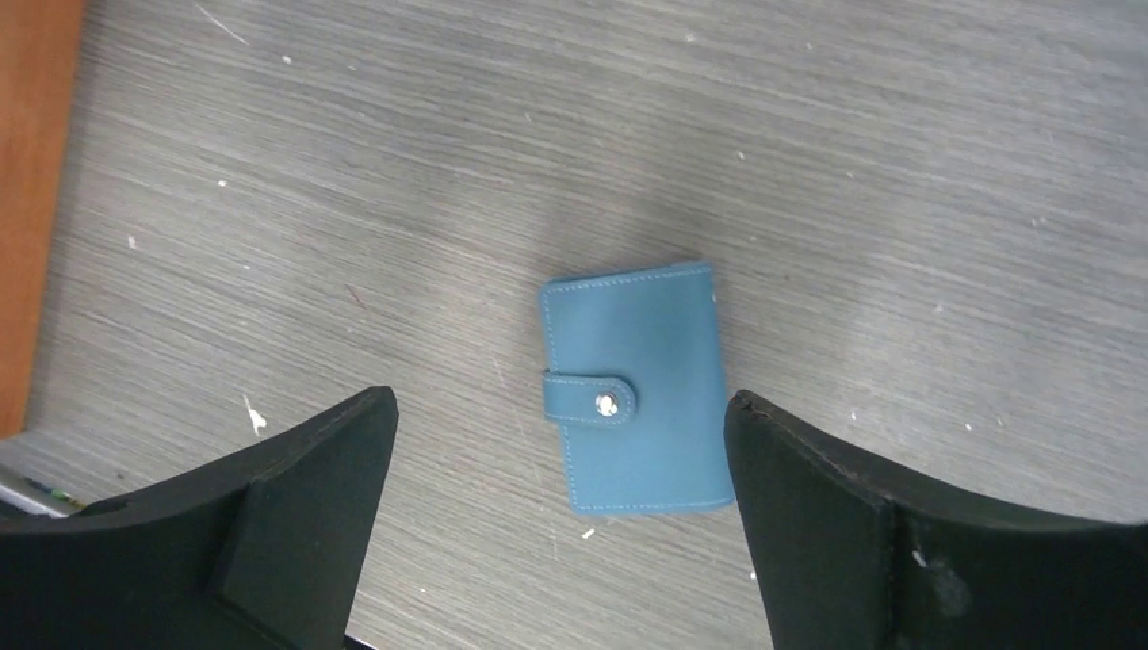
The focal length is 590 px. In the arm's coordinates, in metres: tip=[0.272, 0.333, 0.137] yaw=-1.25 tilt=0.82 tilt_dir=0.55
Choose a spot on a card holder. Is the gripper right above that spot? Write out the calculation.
Card holder: at (635, 396)
Where the gripper would land: (615, 356)
Error right in the picture ≈ 0.009 m
Error up in the picture ≈ -0.017 m
Picture right, in the arm's axes = (cos(yaw), sin(yaw)) = (cos(-1.25), sin(-1.25)) = (0.315, -0.949)
Picture up, in the arm's axes = (-sin(yaw), cos(yaw)) = (0.949, 0.315)
Move = error right × picture right + error up × picture up = 0.009 × (0.315, -0.949) + (-0.017) × (0.949, 0.315) = (-0.013, -0.014) m
Target = tip + move = (0.272, 0.333) + (-0.013, -0.014) = (0.259, 0.319) m
Distance to move = √((-0.013)² + (-0.014)²) = 0.019 m
Lined up (within 0.02 m)? 0.019 < 0.02, so yes
